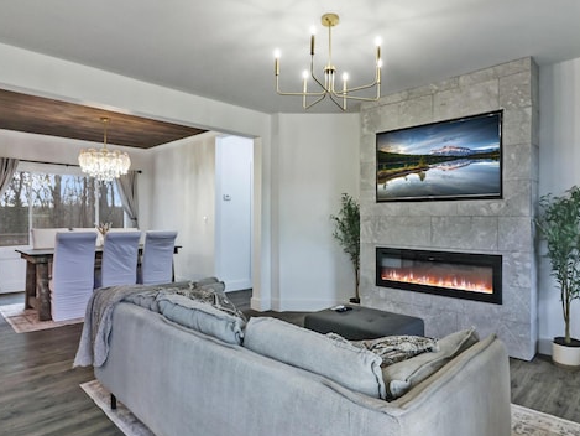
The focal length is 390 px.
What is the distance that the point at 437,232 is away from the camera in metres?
3.96

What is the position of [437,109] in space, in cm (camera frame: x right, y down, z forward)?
(154, -113, 397)

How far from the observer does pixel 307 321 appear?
3.29 meters

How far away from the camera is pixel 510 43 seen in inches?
122

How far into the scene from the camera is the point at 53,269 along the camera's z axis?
15.7ft

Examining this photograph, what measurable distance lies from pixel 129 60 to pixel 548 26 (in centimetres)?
343

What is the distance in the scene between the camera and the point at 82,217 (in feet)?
24.6

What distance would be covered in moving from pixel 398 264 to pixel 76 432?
329cm

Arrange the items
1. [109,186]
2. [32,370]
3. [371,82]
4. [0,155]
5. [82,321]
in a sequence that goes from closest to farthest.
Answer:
[32,370]
[371,82]
[82,321]
[0,155]
[109,186]

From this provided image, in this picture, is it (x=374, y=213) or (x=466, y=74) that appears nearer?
(x=466, y=74)

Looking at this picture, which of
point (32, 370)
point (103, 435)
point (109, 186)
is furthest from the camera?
point (109, 186)

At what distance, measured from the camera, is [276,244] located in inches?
208

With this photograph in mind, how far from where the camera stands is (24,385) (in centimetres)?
296

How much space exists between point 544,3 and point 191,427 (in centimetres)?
327

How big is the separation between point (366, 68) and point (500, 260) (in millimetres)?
2200

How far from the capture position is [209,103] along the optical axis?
4665 mm

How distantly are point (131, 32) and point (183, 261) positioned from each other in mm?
5026

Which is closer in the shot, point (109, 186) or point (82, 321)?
point (82, 321)

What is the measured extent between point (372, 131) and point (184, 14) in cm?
253

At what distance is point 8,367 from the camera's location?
3.33 m

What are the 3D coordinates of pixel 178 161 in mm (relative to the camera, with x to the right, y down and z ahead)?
(-2132, -1082, 7499)

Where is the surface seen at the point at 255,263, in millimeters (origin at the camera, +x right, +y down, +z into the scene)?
(-478, 634, 5415)

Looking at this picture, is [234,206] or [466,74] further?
[234,206]
